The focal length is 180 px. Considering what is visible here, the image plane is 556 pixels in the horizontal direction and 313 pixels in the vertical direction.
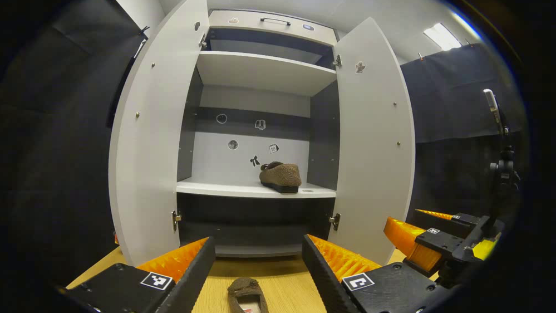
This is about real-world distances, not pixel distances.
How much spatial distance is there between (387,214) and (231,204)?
522mm

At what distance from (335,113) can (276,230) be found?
49.4 centimetres

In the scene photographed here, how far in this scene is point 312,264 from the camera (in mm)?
108

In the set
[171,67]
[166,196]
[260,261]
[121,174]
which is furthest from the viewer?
[260,261]

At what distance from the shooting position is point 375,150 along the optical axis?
361mm

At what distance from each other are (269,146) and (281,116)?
151mm

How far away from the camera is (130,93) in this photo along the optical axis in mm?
148

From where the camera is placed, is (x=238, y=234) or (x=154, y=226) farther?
(x=238, y=234)

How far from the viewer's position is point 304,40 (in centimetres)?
52.8

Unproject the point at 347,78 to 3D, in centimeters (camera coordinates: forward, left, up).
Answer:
(46.6, -21.3, 26.7)

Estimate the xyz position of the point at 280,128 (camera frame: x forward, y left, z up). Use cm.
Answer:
(73.0, -1.0, 13.0)

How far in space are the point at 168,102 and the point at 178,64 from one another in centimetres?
9.9

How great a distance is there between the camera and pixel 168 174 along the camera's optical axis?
32.5 cm

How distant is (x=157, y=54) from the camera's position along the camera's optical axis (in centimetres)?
18.1

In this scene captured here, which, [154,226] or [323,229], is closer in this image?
[154,226]

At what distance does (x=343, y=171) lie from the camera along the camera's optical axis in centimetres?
47.8

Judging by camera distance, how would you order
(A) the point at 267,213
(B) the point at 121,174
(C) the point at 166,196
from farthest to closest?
(A) the point at 267,213
(C) the point at 166,196
(B) the point at 121,174

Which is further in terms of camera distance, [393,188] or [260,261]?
[260,261]

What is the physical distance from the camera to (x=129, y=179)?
0.169 m

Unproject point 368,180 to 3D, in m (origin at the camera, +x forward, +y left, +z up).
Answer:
(0.374, -0.212, -0.062)

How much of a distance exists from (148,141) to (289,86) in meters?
0.581

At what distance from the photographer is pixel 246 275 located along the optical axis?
410 millimetres

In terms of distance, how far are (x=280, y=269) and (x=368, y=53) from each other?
2.501ft
